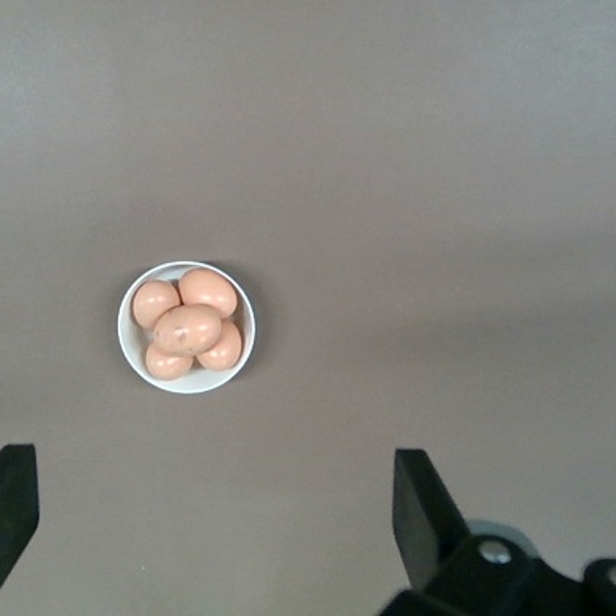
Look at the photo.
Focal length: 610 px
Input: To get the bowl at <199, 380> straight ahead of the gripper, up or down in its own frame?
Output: Down
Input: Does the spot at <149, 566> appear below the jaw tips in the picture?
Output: Yes
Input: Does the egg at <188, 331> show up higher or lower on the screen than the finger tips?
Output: Higher
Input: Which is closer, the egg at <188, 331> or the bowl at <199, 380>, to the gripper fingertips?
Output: The egg
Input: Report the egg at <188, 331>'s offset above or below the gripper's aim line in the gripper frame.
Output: Down by 50 mm
